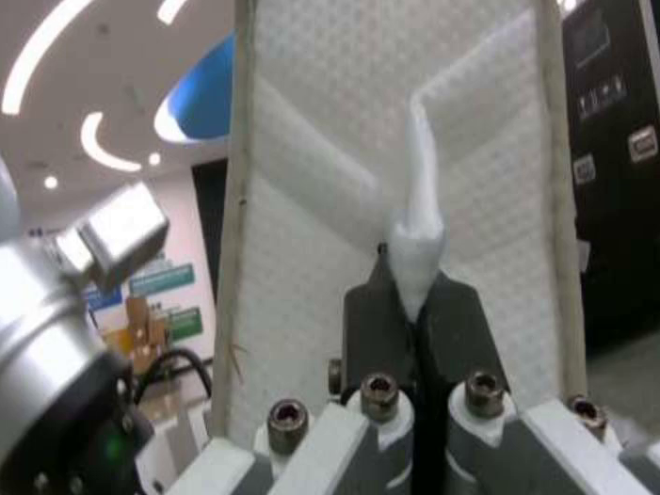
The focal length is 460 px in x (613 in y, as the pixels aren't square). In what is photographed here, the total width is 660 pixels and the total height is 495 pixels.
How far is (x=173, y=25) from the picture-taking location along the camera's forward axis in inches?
185.07

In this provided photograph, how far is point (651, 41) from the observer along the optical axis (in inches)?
79.83

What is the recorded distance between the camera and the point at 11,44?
4.30m

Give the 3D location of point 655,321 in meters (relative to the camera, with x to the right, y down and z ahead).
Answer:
(1.435, 0.243, 1.892)

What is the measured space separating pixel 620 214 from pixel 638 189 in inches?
19.41

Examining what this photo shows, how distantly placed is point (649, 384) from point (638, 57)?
1289mm

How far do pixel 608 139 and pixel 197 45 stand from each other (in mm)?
4148

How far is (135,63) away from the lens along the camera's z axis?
4948mm

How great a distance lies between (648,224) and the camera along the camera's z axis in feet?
5.93

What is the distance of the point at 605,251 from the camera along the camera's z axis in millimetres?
1765

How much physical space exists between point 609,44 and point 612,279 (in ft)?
3.35

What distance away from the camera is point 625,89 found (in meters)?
2.17

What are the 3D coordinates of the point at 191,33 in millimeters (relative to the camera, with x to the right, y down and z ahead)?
(-1416, -1655, 4874)

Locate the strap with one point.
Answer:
(416, 220)

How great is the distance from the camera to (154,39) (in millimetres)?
4787

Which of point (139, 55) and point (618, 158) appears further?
point (139, 55)
